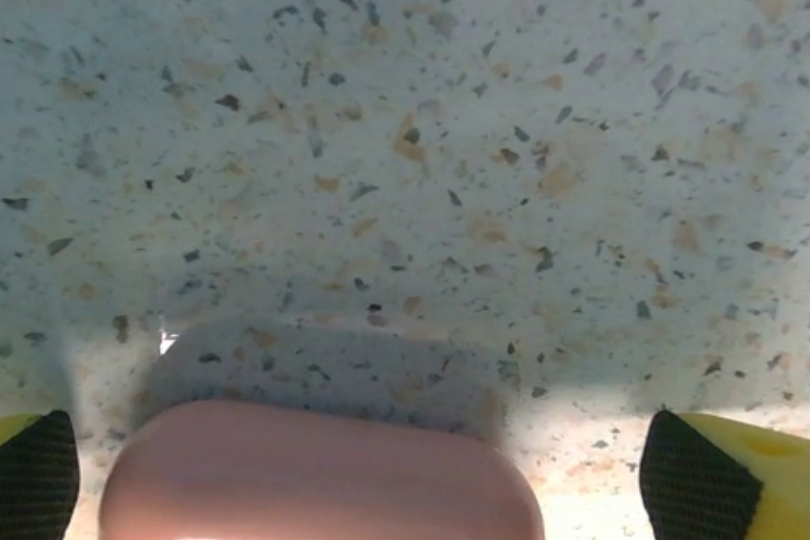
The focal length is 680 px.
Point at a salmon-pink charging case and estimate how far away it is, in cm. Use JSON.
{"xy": [238, 502], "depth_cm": 8.1}
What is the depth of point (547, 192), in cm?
8.9
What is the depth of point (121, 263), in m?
0.090
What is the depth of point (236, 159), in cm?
8.6
